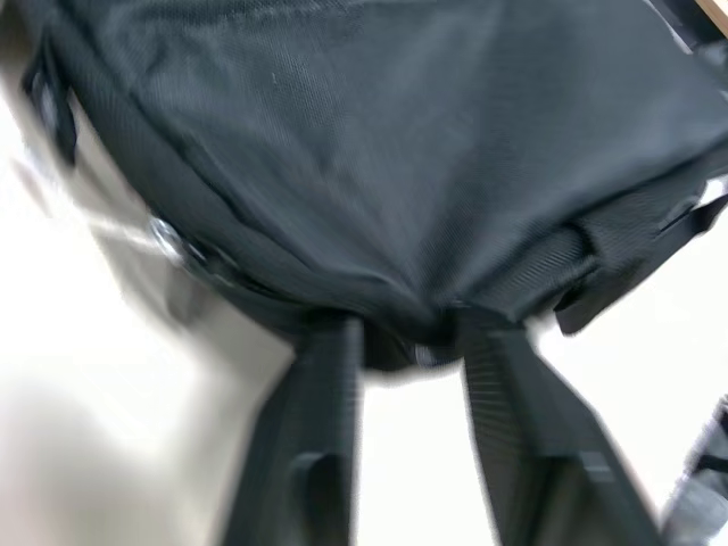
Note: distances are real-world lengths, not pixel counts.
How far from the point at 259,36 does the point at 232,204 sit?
0.169ft

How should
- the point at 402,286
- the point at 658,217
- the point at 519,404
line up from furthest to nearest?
the point at 658,217, the point at 402,286, the point at 519,404

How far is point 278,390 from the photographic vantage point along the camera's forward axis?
0.072 m

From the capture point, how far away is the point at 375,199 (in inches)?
4.37

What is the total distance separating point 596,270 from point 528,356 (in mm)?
68

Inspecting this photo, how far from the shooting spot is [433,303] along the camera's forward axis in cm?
9.9

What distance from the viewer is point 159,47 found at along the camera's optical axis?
0.361 feet

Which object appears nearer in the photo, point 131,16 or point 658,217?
point 131,16

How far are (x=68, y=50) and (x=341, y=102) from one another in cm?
6.6

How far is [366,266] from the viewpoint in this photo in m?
0.098

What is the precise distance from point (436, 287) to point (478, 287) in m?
0.011

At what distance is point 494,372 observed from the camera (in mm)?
73

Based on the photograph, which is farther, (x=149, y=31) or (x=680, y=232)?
(x=680, y=232)

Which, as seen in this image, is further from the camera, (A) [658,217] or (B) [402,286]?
(A) [658,217]

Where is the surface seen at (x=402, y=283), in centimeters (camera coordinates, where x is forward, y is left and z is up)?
(9.8, -0.8, -0.2)

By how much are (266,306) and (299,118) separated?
50 millimetres

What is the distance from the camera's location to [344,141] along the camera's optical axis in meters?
0.114

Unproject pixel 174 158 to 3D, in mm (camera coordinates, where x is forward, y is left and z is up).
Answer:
(99, 42, 26)

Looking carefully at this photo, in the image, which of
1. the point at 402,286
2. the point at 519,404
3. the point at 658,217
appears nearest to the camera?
the point at 519,404

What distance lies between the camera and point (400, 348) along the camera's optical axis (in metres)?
0.096

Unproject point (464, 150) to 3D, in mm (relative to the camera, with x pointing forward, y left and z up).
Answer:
(127, -28, 35)

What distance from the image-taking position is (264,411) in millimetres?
70
